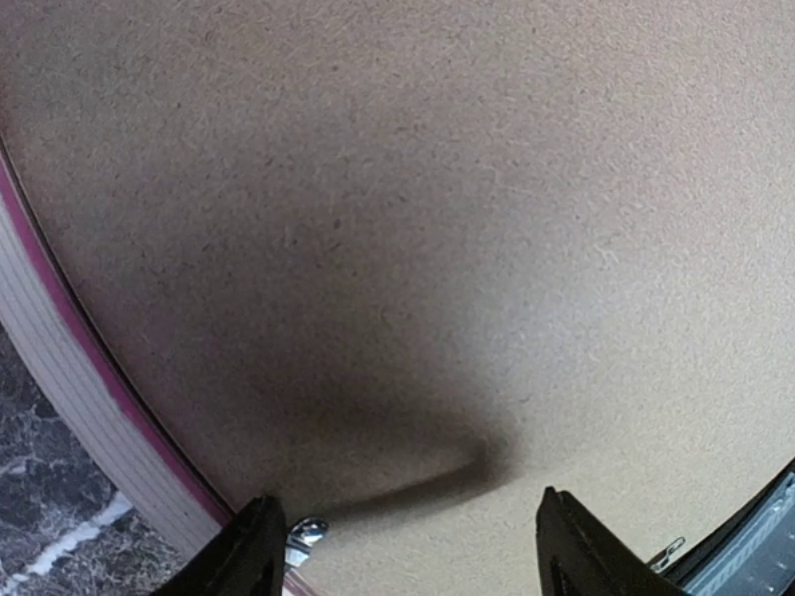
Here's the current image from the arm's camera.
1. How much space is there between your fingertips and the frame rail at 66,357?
0.083 m
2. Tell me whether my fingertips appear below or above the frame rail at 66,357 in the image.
Below
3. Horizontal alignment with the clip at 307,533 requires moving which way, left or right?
Left
